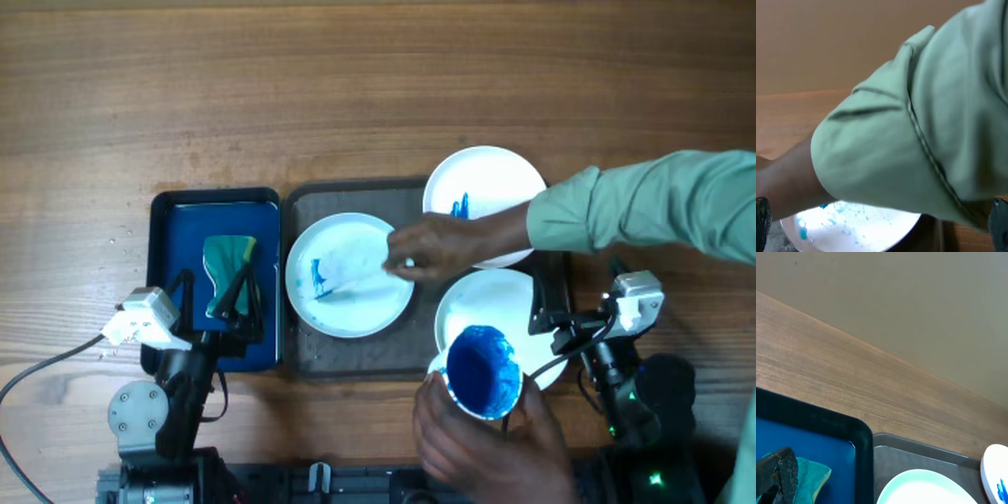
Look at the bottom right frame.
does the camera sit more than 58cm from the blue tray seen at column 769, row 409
No
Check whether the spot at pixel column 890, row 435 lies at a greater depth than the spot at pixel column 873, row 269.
No
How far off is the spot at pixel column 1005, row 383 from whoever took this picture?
71.3cm
